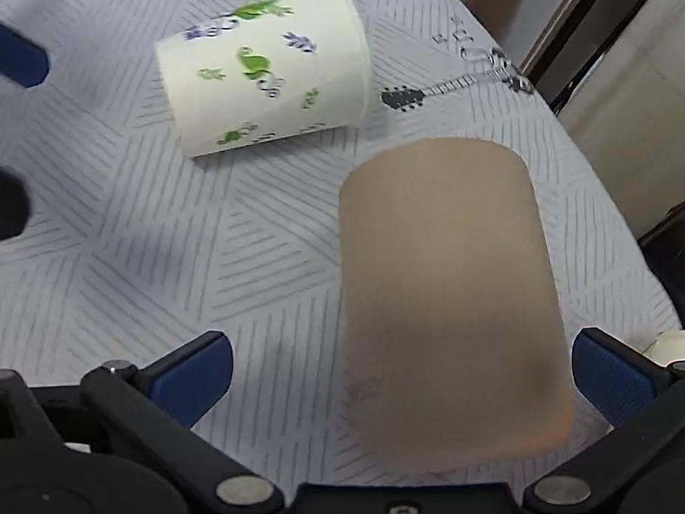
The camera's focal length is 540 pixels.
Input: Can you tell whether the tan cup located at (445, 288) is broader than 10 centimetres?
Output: no
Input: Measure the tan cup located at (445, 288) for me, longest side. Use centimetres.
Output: It comes to about 10.4 centimetres.
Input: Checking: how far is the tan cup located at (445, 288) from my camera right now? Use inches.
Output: About 6.2 inches from the camera.
